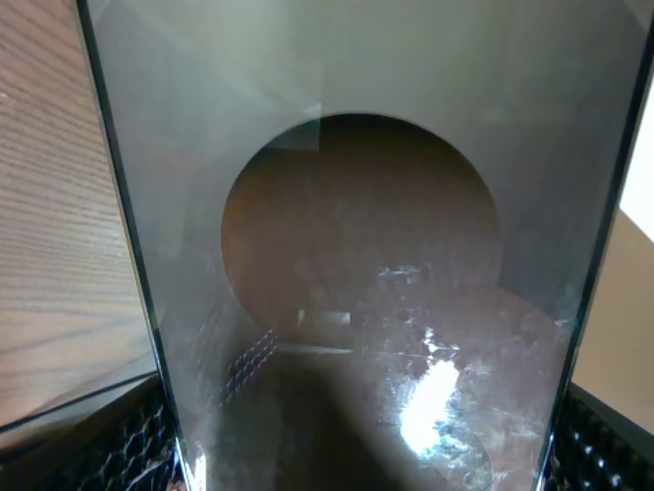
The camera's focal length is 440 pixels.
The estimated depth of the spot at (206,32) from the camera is 0.068 metres.
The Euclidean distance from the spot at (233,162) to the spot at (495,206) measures 0.044 metres.
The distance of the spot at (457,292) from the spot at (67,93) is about 0.149 metres.
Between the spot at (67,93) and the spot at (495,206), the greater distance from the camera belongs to the spot at (67,93).
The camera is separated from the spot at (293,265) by 0.080 metres.
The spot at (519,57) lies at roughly 0.065 metres from the camera.
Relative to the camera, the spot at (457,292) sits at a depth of 0.079 metres.
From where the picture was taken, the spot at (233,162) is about 0.074 metres away.
